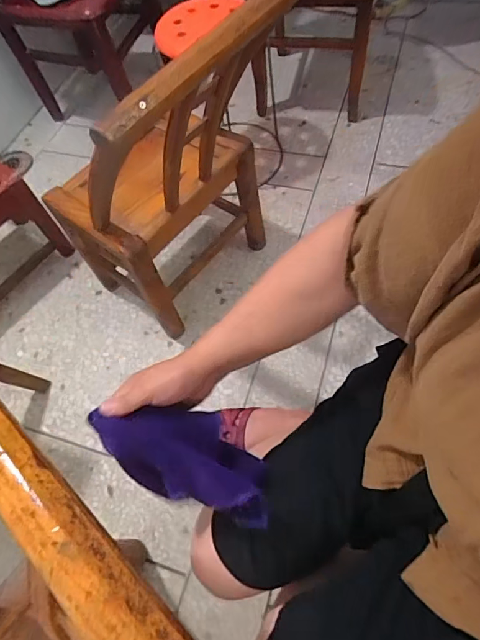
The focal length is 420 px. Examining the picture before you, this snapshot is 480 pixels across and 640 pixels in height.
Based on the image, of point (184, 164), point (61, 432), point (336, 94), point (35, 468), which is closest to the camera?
point (35, 468)

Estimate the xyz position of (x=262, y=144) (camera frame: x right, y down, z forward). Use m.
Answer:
(0.074, -0.589, 1.374)

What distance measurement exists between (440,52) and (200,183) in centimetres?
116.2

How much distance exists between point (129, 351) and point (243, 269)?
14.88 inches

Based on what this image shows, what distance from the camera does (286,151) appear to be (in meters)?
1.381

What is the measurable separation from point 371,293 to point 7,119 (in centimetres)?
166.7

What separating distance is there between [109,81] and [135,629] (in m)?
1.664

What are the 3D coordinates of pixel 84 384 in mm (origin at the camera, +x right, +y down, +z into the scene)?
(-396, 161, 1089)

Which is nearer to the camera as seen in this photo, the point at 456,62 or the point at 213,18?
the point at 213,18

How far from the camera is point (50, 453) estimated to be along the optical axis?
1026 millimetres

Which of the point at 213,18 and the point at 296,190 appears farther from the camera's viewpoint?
the point at 296,190

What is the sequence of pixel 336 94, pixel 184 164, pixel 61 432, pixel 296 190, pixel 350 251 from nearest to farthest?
pixel 350 251
pixel 184 164
pixel 61 432
pixel 296 190
pixel 336 94

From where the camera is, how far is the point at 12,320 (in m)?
1.214

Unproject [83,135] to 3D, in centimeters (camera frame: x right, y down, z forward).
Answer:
(-62.8, -74.6, 166.3)

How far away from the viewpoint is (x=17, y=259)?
1311 millimetres

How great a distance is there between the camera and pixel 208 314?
1139 millimetres

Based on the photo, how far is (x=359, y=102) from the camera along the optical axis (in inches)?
56.06

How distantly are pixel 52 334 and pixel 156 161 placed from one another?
562 millimetres

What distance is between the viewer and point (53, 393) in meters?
1.080

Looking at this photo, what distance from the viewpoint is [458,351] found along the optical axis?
260mm

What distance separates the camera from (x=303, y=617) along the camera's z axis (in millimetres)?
498

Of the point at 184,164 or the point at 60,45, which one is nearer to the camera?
the point at 184,164

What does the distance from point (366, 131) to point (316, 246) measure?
1.138 meters
